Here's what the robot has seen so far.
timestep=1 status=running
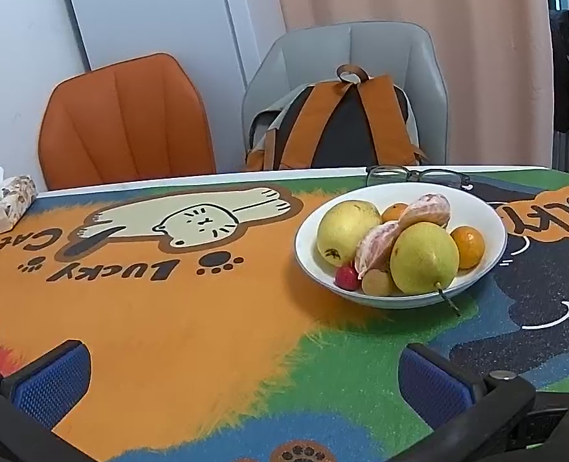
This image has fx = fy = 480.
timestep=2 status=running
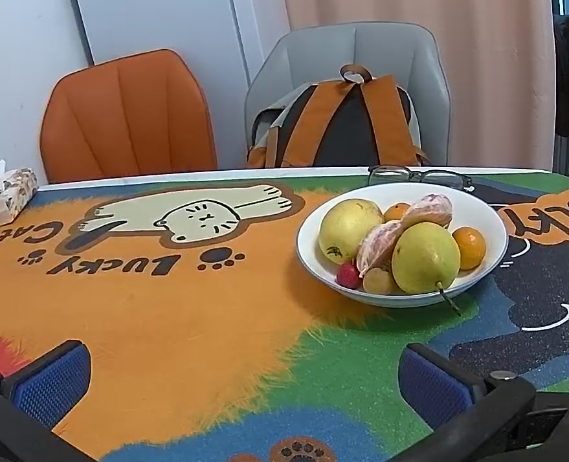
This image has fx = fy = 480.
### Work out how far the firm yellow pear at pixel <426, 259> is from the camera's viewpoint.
0.381 meters

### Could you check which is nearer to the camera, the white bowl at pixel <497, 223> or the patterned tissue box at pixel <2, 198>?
the white bowl

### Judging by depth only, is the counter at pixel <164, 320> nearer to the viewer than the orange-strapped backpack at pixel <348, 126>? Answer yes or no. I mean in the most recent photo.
yes

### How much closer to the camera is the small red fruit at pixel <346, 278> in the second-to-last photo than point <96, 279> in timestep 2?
0.102 meters

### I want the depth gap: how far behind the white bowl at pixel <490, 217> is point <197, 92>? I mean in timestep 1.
0.767 meters

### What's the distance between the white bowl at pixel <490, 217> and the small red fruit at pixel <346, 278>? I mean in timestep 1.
0.162 meters

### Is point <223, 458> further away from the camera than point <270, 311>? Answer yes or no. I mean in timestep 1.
no

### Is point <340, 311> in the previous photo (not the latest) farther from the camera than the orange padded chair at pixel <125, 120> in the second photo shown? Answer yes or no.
no

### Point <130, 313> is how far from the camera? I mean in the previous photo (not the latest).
0.479 meters

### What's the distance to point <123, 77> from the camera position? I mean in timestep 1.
1.253 meters

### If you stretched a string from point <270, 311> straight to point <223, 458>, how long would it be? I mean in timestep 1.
0.164 meters

